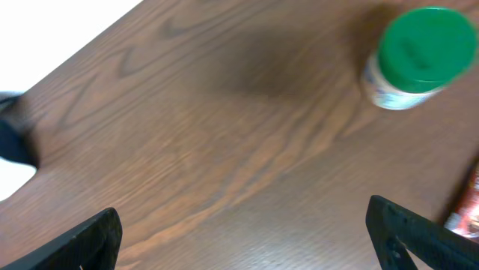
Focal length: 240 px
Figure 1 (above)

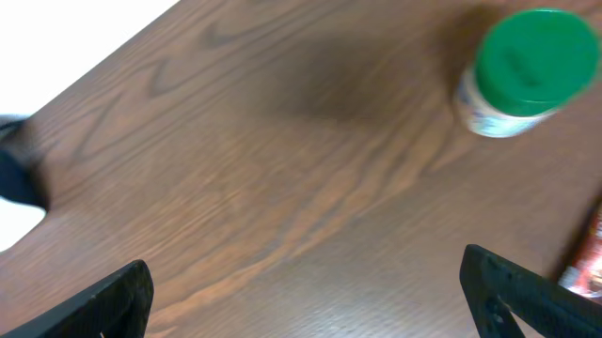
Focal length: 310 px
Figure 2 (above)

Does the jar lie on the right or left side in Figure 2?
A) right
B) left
A) right
